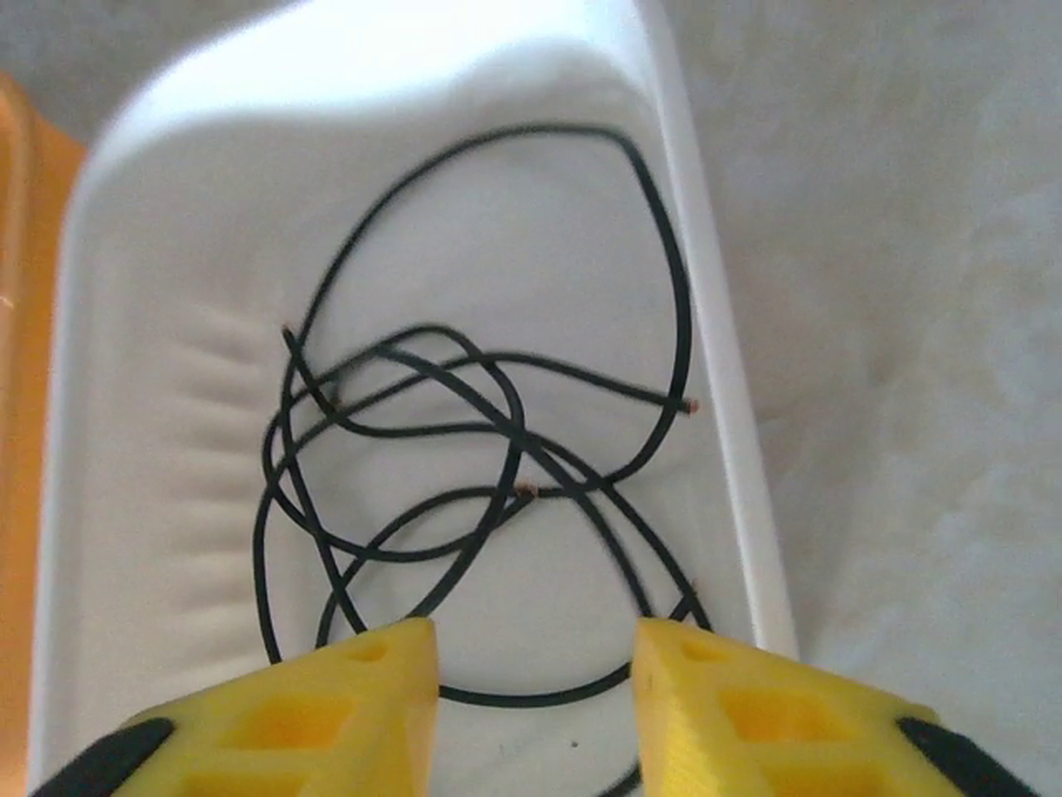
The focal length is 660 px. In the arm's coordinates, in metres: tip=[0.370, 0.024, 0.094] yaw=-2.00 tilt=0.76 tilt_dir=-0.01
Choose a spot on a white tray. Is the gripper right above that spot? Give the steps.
White tray: at (226, 183)
Spot straight below the gripper: (643, 610)
Offset right in the picture ≈ -0.117 m
Offset up in the picture ≈ 0.125 m
Picture right, in the arm's axes = (cos(yaw), sin(yaw)) = (cos(-2.00), sin(-2.00)) = (-0.416, -0.909)
Picture up, in the arm's axes = (-sin(yaw), cos(yaw)) = (0.909, -0.416)
Move = offset right × picture right + offset up × picture up = -0.117 × (-0.416, -0.909) + 0.125 × (0.909, -0.416) = (0.162, 0.054) m
New position = tip + move = (0.370, 0.024) + (0.162, 0.054) = (0.532, 0.078) m
Length of the move = √(0.162² + 0.054²) = 0.171 m
Lined up (within 0.02 m)? 0.171 ≥ 0.02, so no
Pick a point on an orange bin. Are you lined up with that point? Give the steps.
Orange bin: at (38, 156)
Spot straight below the gripper: (643, 610)
Offset right in the picture ≈ -0.161 m
Offset up in the picture ≈ 0.128 m
Picture right, in the arm's axes = (cos(yaw), sin(yaw)) = (cos(-2.00), sin(-2.00)) = (-0.416, -0.909)
Picture up, in the arm's axes = (-sin(yaw), cos(yaw)) = (0.909, -0.416)
Move = offset right × picture right + offset up × picture up = -0.161 × (-0.416, -0.909) + 0.128 × (0.909, -0.416) = (0.183, 0.093) m
New position = tip + move = (0.370, 0.024) + (0.183, 0.093) = (0.553, 0.117) m
Length of the move = √(0.183² + 0.093²) = 0.205 m
Lined up (within 0.02 m)? 0.205 ≥ 0.02, so no
